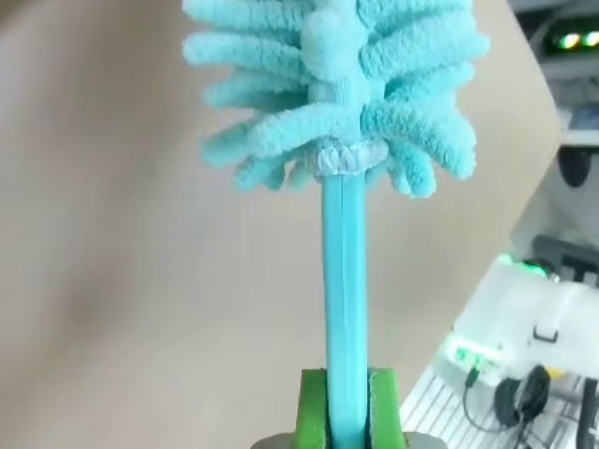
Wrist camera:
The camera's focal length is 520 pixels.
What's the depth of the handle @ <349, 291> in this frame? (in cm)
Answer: Somewhere near 12.3 cm.
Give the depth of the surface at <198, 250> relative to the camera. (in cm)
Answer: Approximately 33.8 cm.
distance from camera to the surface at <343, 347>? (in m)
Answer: Approximately 0.123 m.
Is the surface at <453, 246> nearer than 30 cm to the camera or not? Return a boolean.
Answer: false
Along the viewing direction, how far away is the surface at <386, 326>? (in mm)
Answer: Maybe 438 mm.
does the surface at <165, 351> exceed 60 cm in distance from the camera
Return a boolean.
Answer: false
